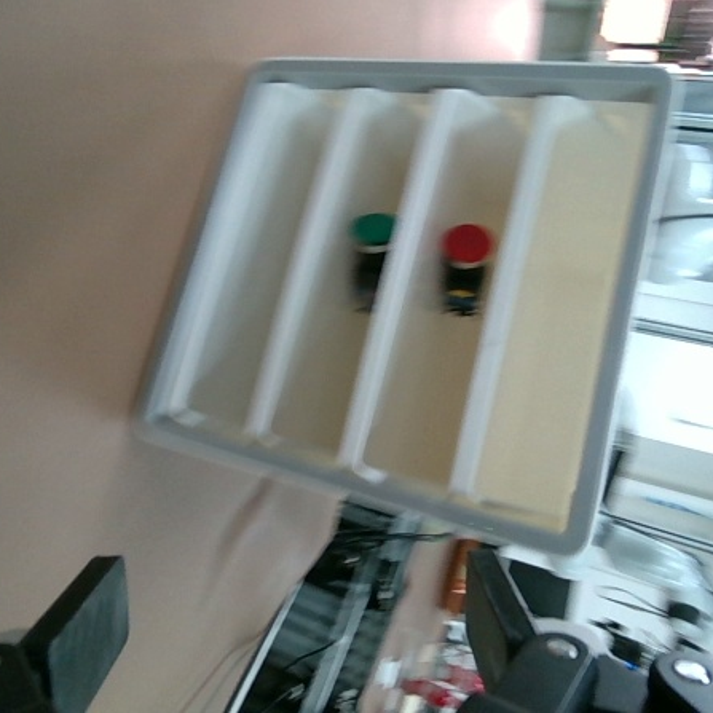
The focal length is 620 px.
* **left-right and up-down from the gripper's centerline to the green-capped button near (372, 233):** 1.4 inches right, 4.4 inches up
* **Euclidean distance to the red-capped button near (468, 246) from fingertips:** 13.5 inches
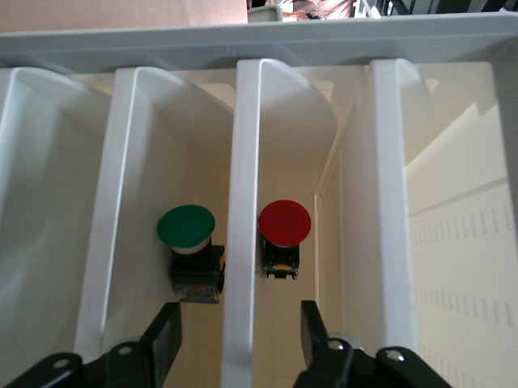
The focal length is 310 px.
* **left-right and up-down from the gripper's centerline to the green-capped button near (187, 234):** 1.5 inches left, 1.3 inches up
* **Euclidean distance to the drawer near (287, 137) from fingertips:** 5.1 inches
